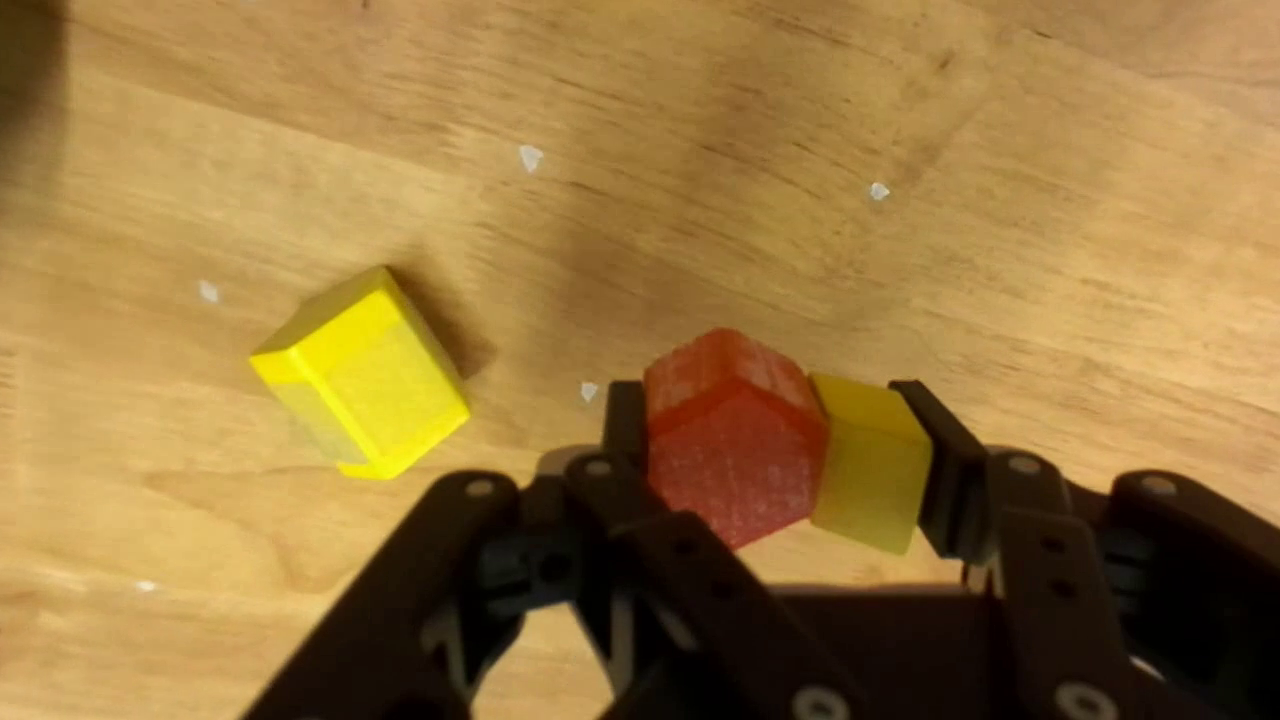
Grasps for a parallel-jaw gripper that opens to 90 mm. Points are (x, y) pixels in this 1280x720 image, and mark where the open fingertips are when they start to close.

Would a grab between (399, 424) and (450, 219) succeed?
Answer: No

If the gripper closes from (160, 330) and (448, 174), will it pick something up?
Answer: No

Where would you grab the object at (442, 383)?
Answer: [[237, 405], [512, 300]]

